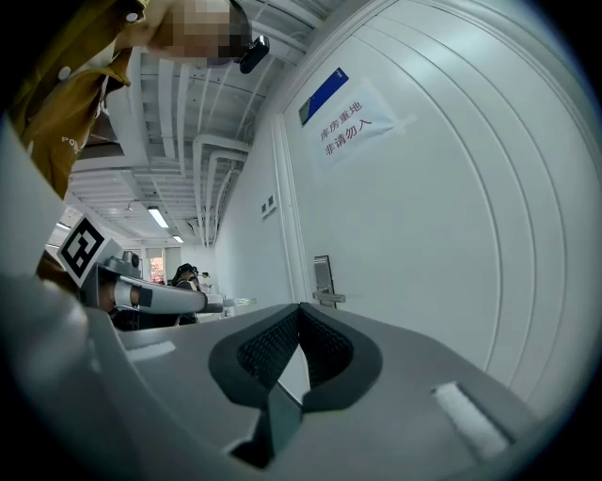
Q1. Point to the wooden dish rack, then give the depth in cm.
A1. Not visible.

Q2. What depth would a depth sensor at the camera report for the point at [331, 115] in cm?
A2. 41 cm.

